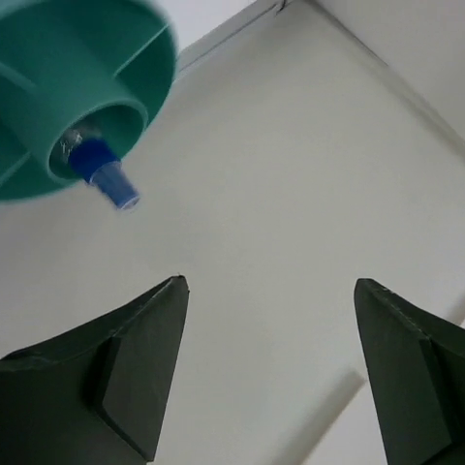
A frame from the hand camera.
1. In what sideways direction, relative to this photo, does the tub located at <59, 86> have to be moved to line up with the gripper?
right
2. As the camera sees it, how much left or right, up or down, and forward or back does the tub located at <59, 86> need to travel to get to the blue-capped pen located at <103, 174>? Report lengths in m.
right: 0.015 m; down: 0.041 m; forward: 0.015 m
